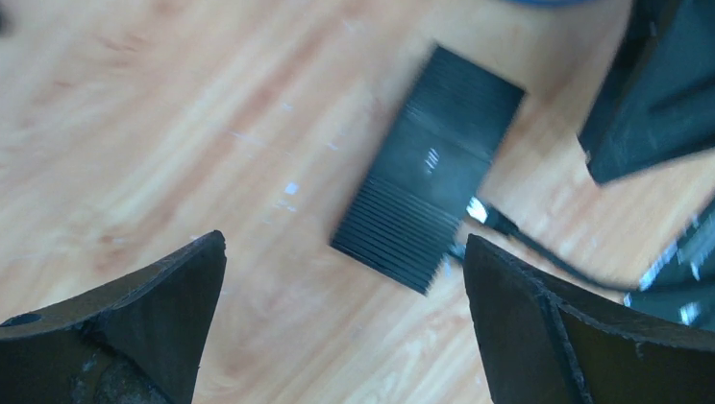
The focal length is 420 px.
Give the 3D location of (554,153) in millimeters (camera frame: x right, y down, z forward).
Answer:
(130, -33, 278)

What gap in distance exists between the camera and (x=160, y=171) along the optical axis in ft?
0.879

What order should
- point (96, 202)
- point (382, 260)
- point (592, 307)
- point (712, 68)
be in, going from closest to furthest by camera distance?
point (592, 307) → point (712, 68) → point (382, 260) → point (96, 202)

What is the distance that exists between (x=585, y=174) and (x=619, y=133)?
10.4 cm

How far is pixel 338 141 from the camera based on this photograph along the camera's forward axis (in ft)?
0.896

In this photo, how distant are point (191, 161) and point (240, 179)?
35 millimetres

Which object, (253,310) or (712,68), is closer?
(712,68)

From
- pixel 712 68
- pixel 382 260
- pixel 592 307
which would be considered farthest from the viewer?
pixel 382 260

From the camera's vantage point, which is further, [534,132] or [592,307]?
[534,132]

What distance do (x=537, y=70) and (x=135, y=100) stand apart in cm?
26.9

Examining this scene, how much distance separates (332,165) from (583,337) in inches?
8.25

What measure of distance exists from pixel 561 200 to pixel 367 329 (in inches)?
6.05

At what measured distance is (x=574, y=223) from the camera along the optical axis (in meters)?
0.277

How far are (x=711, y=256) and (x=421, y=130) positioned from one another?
0.214 meters

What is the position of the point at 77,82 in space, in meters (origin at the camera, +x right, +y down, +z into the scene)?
(-0.187, -0.080, 0.268)

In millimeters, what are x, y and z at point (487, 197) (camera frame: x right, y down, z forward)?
(85, -3, 275)

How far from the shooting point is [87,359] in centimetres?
6.9

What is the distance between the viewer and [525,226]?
27.5 cm

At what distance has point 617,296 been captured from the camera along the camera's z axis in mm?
276

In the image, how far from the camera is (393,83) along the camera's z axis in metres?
0.276

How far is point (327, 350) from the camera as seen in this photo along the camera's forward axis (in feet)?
0.880

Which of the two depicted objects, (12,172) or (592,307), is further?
(12,172)

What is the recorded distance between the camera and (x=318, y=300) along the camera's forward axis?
0.269 metres
